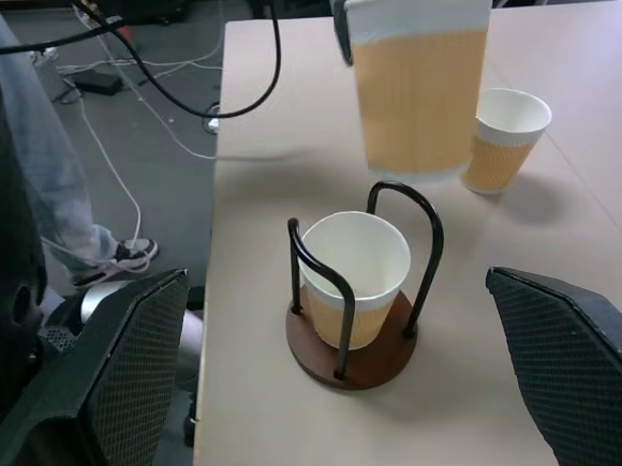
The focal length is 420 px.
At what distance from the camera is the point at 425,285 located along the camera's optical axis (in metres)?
0.27

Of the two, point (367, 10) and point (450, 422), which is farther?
point (450, 422)

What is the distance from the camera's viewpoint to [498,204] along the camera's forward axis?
41.8cm

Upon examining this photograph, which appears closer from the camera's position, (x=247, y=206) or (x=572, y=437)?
(x=572, y=437)

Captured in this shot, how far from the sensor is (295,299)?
1.060ft

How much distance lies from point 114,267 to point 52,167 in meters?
0.46

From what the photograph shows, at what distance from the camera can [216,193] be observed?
42.9 cm

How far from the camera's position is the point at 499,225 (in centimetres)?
40.1

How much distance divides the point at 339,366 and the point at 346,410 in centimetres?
3.1

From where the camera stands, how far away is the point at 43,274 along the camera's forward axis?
328 mm

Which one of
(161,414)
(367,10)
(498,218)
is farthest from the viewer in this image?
(498,218)

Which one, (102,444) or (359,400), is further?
(359,400)

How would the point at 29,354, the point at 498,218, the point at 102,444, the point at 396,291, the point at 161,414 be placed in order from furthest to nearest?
1. the point at 498,218
2. the point at 29,354
3. the point at 396,291
4. the point at 161,414
5. the point at 102,444

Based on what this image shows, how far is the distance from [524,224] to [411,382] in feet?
0.65

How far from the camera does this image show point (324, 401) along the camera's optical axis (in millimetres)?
295

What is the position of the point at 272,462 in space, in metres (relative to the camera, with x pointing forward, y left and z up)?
(0.271, 0.025, -0.149)

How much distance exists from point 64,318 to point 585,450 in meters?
0.51

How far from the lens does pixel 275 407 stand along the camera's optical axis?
0.959 feet

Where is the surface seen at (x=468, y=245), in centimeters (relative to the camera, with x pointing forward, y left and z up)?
(38.5, -14.1, -1.2)

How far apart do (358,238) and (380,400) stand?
0.380ft

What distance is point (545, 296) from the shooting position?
0.08m

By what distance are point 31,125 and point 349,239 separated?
36.18 inches

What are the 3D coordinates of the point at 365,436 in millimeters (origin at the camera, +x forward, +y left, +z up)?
(281, -36, -136)
